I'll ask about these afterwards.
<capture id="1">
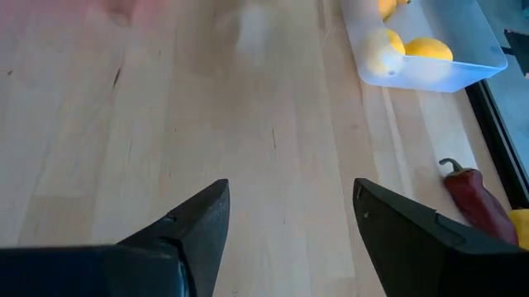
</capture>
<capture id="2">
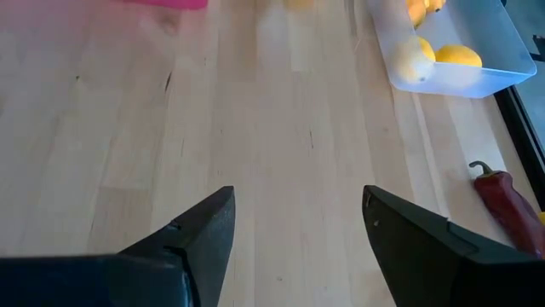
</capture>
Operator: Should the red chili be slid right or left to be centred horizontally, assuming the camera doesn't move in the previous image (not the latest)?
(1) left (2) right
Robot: 1
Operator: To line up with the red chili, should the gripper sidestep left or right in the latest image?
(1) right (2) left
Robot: 1
